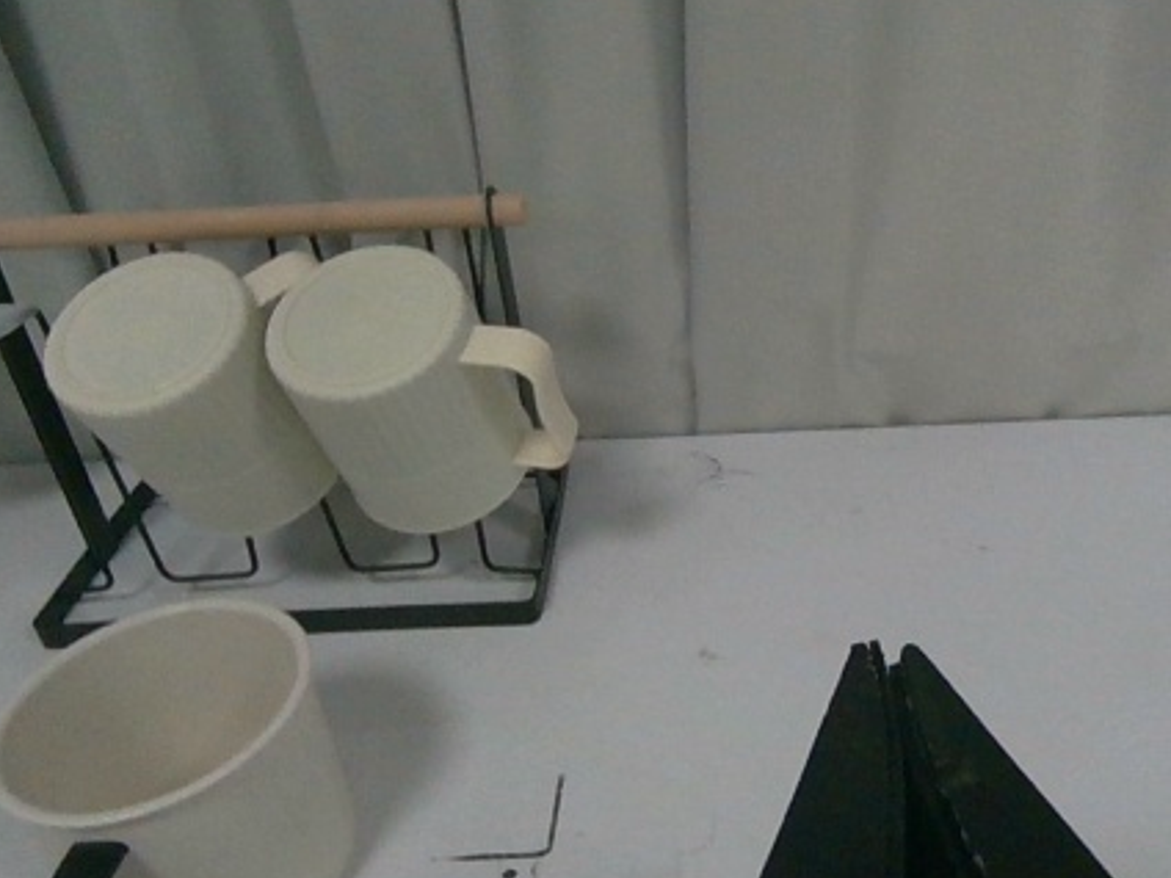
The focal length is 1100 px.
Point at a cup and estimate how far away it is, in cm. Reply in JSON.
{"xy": [172, 749], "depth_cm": 38.4}
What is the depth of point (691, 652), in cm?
47.7
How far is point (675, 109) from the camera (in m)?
0.491
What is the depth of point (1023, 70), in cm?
48.3
